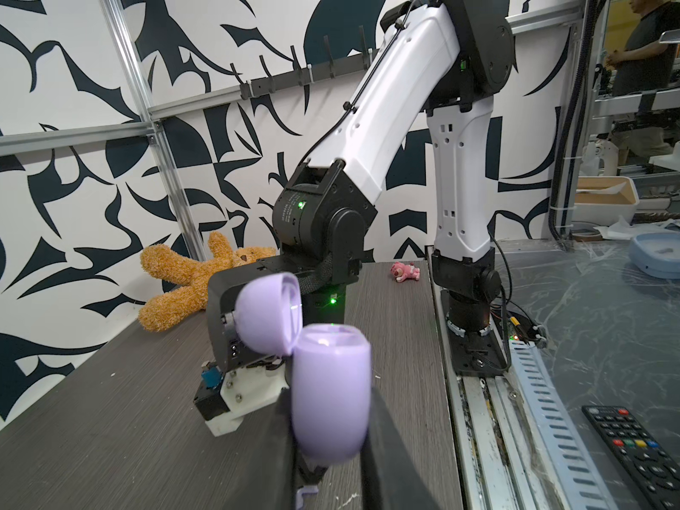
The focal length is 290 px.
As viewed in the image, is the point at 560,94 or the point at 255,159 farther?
the point at 255,159

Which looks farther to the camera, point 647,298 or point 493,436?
point 647,298

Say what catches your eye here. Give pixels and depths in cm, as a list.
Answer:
- purple case [330,388]: 6.5 cm

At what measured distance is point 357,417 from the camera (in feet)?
0.219

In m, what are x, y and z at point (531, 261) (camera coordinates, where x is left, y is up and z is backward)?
(-0.420, -0.011, -0.651)

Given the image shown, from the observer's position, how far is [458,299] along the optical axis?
469 mm

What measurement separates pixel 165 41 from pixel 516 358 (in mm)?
1003

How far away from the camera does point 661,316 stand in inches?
18.35

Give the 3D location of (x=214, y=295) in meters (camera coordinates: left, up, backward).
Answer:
(0.090, -0.027, -0.200)

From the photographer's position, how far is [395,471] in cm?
6.7

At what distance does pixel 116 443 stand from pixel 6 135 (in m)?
0.535

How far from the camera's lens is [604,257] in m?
0.617

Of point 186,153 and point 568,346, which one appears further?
point 186,153

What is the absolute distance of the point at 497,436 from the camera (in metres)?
0.357

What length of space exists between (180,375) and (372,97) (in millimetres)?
525

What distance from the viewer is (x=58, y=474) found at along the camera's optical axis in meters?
0.380

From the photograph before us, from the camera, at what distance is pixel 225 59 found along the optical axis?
0.683 meters

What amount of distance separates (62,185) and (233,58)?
47.0 centimetres
